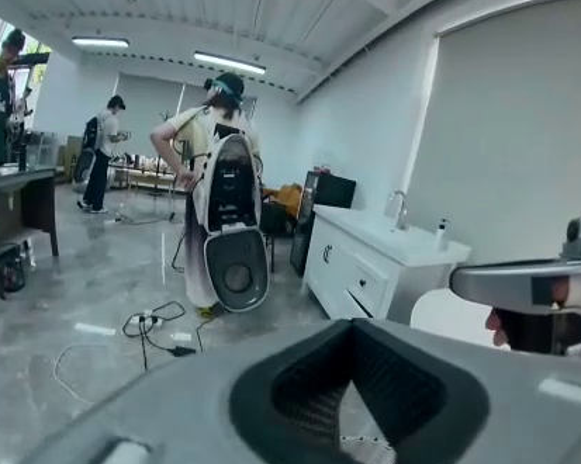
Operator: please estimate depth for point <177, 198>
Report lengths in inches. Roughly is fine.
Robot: about 173 inches
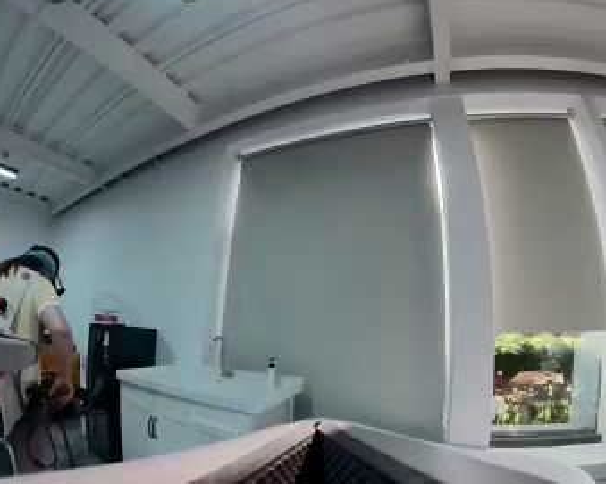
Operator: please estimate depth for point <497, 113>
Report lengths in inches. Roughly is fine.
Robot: about 62 inches
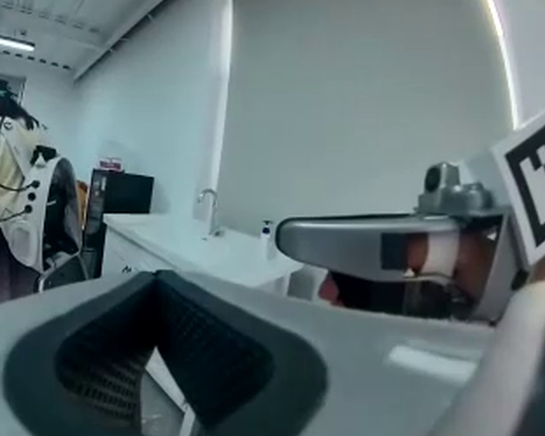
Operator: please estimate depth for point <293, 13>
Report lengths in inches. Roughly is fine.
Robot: about 54 inches
